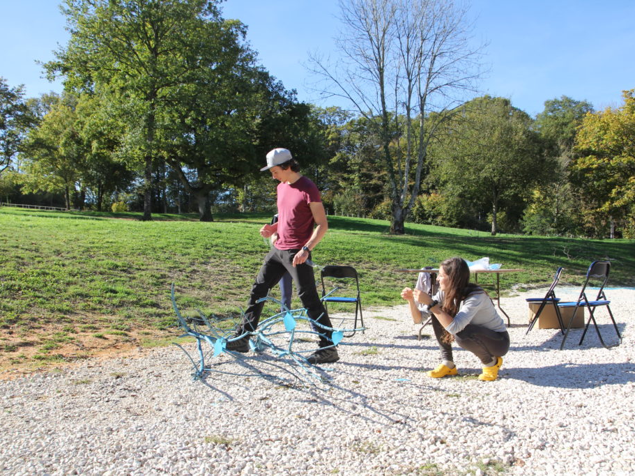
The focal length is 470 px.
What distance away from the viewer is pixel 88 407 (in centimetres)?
378

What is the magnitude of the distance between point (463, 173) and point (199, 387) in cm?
2812

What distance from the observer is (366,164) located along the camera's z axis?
3372cm

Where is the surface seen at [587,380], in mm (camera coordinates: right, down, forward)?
(2517, 1323, 4339)

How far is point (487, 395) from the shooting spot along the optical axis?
399cm

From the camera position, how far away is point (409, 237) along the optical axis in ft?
65.9

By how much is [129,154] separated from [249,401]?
960 inches

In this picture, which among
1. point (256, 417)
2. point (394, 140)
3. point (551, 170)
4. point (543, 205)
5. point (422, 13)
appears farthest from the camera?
point (543, 205)

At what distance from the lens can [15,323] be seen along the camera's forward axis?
6.45 meters

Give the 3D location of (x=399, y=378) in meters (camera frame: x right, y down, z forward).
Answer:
(0.79, 1.35, 4.48)

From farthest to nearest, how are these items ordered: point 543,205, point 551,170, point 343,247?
point 543,205 → point 551,170 → point 343,247

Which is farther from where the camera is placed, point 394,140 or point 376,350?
point 394,140

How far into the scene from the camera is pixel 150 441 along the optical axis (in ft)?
10.4

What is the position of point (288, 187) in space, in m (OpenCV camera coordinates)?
(-0.30, -0.53, 4.87)

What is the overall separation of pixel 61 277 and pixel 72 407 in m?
5.52

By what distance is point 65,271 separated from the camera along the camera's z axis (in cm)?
889

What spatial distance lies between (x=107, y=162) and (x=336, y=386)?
39993 mm

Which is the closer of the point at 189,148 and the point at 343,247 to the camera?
the point at 343,247

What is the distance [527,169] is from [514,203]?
50.5 ft

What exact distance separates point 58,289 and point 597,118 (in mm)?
29380

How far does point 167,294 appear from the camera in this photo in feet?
29.4

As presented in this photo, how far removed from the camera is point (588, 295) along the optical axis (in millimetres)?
11513

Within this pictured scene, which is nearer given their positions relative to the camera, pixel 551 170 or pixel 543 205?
pixel 551 170
